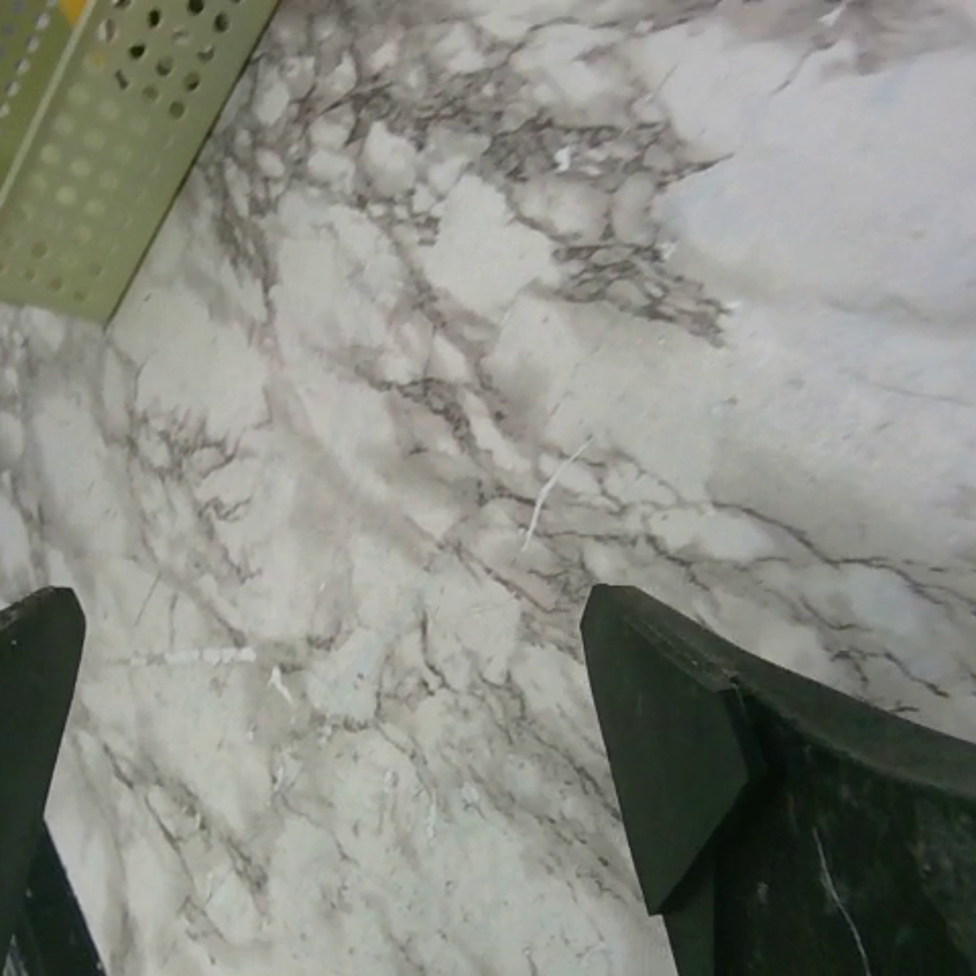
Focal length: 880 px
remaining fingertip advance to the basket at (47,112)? 29.6 cm
